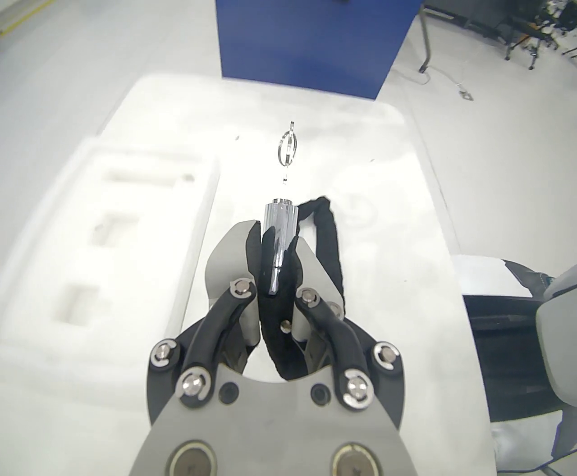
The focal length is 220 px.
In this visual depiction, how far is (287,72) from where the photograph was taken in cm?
51.1

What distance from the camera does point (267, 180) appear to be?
36.1 cm

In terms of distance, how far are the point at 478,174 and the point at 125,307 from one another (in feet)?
6.442

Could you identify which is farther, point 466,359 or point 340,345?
point 466,359

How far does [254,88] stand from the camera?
0.474 metres

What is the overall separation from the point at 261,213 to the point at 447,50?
11.285ft

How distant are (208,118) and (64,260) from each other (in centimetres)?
33.7

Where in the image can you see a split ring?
(287, 146)

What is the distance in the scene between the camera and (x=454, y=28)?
8.553ft

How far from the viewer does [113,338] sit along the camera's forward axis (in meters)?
0.205

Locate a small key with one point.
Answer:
(285, 177)

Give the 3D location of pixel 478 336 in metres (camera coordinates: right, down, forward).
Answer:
(0.550, 0.256, 0.550)

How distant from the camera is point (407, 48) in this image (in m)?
2.071

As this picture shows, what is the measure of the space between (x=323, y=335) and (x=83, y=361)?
24.3cm

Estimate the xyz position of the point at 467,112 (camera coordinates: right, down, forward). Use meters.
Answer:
(1.606, -1.088, 1.681)

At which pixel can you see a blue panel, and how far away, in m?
[311, 41], 0.449 m

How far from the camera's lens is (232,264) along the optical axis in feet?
0.312

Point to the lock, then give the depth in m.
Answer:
[280, 220], 0.120 m

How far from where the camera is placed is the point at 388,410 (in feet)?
0.189

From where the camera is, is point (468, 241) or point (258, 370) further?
point (468, 241)

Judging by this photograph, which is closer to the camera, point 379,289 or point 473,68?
point 379,289
